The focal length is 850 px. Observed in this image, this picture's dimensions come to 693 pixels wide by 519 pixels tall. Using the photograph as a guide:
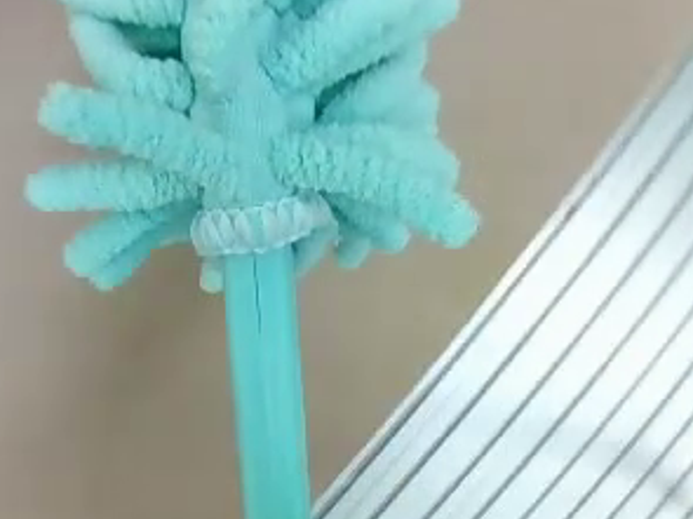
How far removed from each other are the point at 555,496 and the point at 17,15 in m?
0.460

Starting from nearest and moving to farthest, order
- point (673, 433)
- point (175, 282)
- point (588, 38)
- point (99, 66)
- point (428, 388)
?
point (99, 66) < point (175, 282) < point (588, 38) < point (428, 388) < point (673, 433)

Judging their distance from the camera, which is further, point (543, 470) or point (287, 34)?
point (543, 470)

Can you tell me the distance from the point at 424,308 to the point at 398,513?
0.744 ft

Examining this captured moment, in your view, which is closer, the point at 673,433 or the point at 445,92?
the point at 445,92

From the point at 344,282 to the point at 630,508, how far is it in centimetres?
35.9

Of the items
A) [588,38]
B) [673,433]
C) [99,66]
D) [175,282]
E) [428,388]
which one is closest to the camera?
[99,66]

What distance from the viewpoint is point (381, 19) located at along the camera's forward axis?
0.108 m

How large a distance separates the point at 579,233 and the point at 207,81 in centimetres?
47.2

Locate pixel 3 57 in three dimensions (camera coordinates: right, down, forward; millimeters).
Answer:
(-130, -81, 306)

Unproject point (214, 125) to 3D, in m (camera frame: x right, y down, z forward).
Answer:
(-0.016, -0.017, 0.103)

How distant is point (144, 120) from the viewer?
0.101 meters

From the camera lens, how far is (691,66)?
545mm

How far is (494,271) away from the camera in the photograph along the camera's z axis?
0.371 metres

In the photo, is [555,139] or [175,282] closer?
[175,282]

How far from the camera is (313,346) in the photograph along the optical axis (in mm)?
356

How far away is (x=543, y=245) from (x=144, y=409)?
0.968ft

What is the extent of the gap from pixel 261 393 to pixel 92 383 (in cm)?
24.3

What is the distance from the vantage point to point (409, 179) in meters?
0.112

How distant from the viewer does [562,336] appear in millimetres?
550

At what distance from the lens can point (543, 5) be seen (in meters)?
0.358

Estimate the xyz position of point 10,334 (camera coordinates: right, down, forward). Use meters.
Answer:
(-0.134, 0.028, 0.323)

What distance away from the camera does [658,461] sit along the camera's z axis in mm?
588
